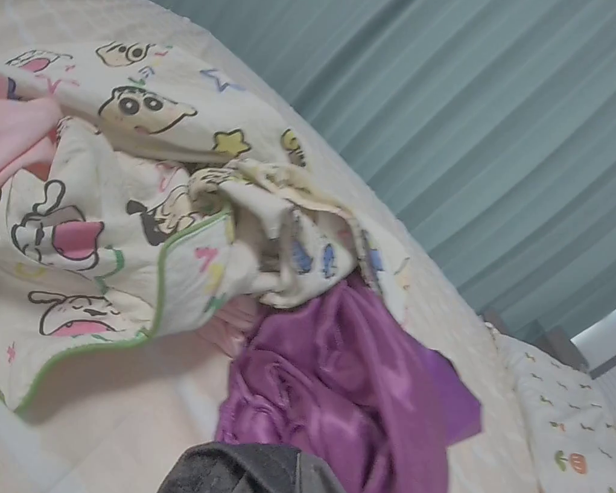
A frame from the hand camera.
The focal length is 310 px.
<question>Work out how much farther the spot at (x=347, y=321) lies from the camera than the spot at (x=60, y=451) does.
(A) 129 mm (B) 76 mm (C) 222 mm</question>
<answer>(B)</answer>
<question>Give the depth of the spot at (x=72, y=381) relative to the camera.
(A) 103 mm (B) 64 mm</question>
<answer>(A)</answer>
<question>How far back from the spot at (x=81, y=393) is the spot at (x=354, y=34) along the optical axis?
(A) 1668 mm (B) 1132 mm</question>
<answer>(B)</answer>
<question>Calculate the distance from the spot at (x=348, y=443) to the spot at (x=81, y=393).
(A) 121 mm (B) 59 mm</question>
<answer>(A)</answer>
